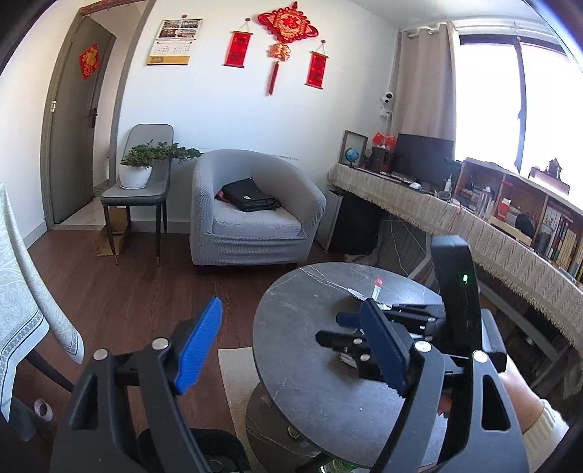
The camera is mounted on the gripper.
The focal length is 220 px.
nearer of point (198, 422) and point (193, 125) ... point (198, 422)
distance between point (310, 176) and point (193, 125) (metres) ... 1.00
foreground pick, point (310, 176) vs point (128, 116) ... point (128, 116)
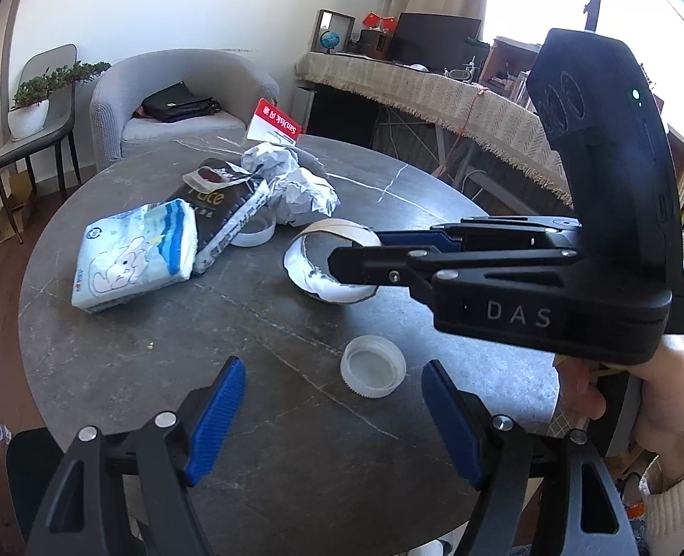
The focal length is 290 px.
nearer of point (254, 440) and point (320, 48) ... point (254, 440)
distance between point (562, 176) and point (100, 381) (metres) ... 0.90
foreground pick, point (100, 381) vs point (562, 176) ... point (100, 381)
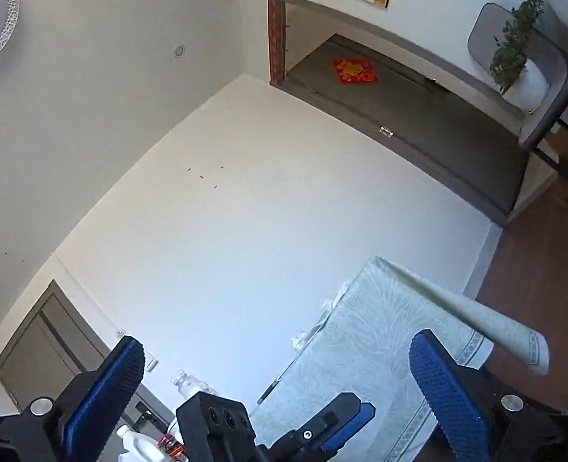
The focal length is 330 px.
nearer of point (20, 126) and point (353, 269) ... point (20, 126)
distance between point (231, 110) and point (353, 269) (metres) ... 1.48
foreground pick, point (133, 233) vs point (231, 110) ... point (133, 233)
